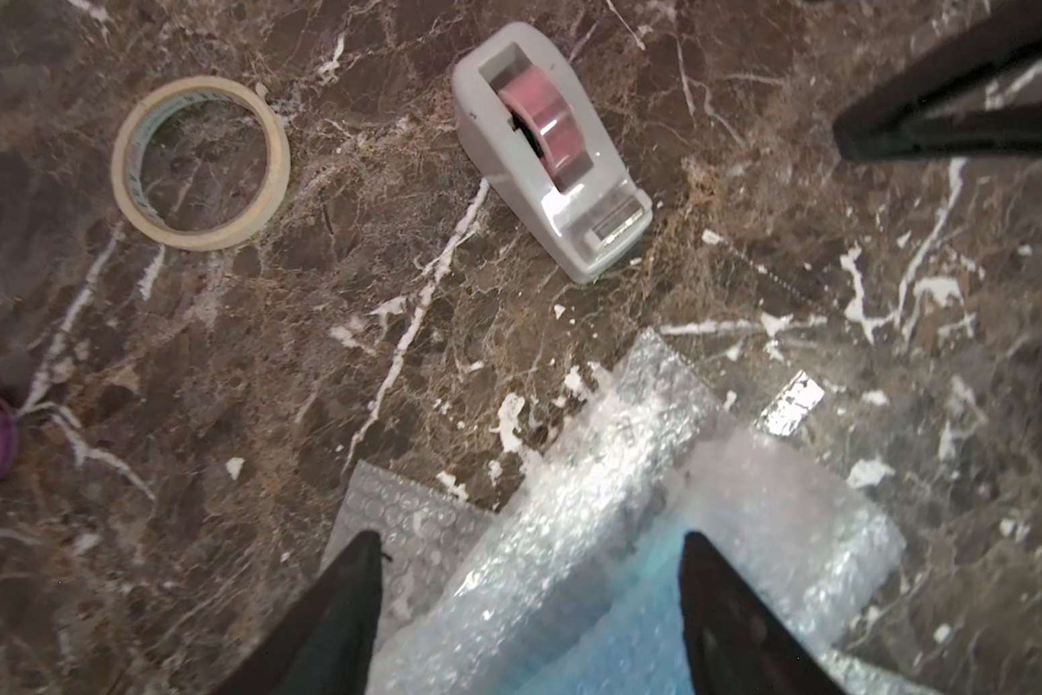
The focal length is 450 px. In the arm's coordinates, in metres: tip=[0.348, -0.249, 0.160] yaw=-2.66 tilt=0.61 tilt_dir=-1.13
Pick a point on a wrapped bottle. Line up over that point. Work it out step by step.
Wrapped bottle: pixel (596, 631)
Where the gripper would land: (522, 441)
Offset right in the picture ≈ 0.038 m
Offset up in the picture ≈ -0.090 m
Picture right, in the arm's axes = (cos(yaw), sin(yaw)) = (cos(-2.66), sin(-2.66)) = (-0.886, -0.463)
Picture up, in the arm's axes = (-sin(yaw), cos(yaw)) = (0.463, -0.886)
Move = offset right * picture right + offset up * picture up = 0.038 * (-0.886, -0.463) + (-0.090) * (0.463, -0.886) = (-0.075, 0.062) m
New position = tip + move = (0.348, -0.249) + (-0.075, 0.062) = (0.273, -0.187) m
Length of the move = sqrt((-0.075)^2 + 0.062^2) = 0.097 m
Already lined up (within 0.02 m)? 0.097 >= 0.02, so no
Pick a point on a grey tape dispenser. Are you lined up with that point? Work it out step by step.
Grey tape dispenser: pixel (555, 162)
Where the gripper would land: (522, 441)
Offset right in the picture ≈ 0.015 m
Offset up in the picture ≈ 0.125 m
Picture right, in the arm's axes = (cos(yaw), sin(yaw)) = (cos(-2.66), sin(-2.66)) = (-0.886, -0.463)
Picture up, in the arm's axes = (-sin(yaw), cos(yaw)) = (0.463, -0.886)
Move = offset right * picture right + offset up * picture up = 0.015 * (-0.886, -0.463) + 0.125 * (0.463, -0.886) = (0.045, -0.118) m
New position = tip + move = (0.348, -0.249) + (0.045, -0.118) = (0.393, -0.367) m
Length of the move = sqrt(0.045^2 + (-0.118)^2) = 0.126 m
Lined up (within 0.02 m)? 0.126 >= 0.02, so no
